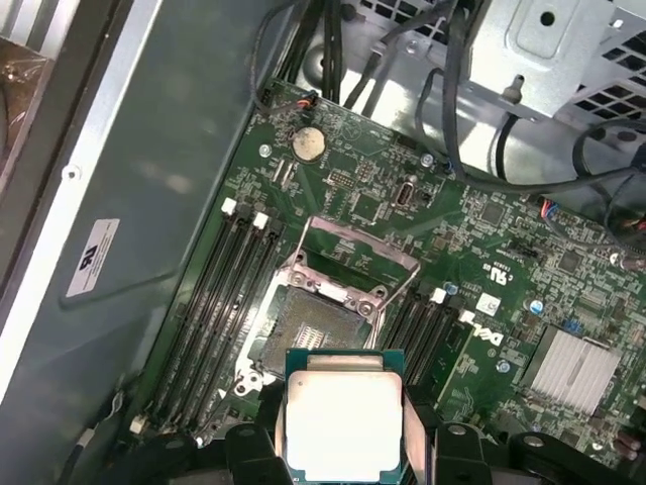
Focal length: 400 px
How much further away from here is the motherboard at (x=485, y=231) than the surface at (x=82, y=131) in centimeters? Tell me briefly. 15.1 centimetres behind.
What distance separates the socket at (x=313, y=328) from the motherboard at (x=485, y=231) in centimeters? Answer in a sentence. I get 12.7 centimetres.
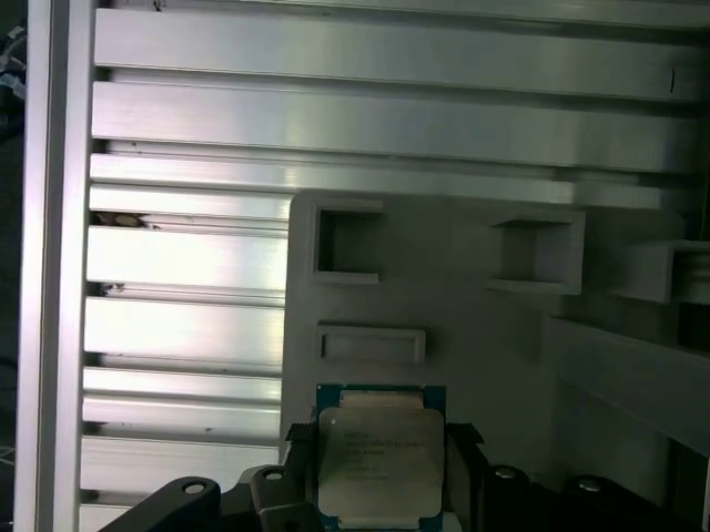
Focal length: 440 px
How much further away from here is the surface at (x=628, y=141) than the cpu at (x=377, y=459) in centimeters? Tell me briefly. 9.8 centimetres behind.
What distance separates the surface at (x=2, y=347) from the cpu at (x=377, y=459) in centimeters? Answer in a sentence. I get 132.2 centimetres.
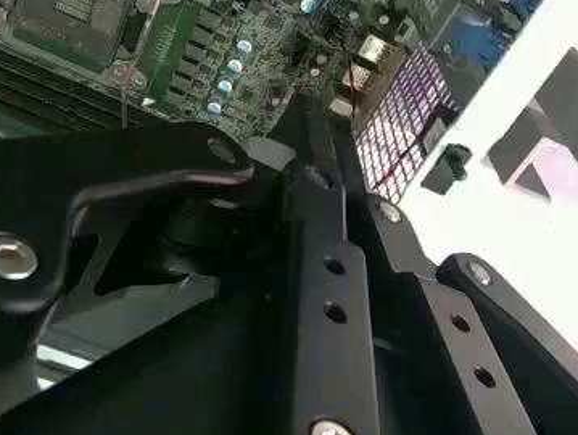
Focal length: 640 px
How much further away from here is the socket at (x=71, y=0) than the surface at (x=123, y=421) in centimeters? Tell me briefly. 26.4 centimetres behind.
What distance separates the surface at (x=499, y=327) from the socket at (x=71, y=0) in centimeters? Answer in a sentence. I get 29.9 centimetres.
